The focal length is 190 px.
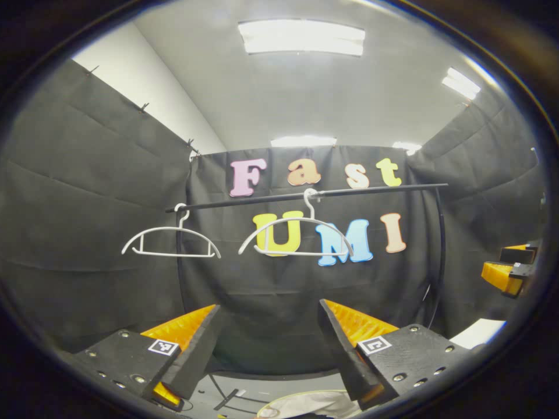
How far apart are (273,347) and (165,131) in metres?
1.815

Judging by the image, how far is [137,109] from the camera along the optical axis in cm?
77.5

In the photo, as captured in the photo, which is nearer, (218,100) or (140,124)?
(140,124)

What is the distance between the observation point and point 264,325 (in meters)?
0.844

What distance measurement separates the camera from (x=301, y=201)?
1128 mm

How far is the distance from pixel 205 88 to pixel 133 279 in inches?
96.72

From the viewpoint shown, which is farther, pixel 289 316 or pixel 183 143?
pixel 183 143

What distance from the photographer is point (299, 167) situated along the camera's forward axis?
1.218 metres

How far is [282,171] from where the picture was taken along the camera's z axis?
121.7 cm

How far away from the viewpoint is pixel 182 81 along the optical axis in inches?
61.88

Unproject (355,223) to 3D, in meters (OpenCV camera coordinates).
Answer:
(0.445, 0.089, 1.022)

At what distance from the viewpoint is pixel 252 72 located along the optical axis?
1606 millimetres

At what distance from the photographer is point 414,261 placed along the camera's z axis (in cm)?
83.7

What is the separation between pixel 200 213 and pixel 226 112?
197.6cm

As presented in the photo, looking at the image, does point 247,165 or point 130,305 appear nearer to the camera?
point 130,305

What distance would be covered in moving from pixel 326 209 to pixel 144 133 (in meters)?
1.307

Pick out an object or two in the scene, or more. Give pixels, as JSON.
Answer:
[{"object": "laundry hamper", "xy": [303, 402]}, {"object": "black rail", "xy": [301, 195]}]

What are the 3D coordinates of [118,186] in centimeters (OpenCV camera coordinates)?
(-82.6, -14.2, 68.6)
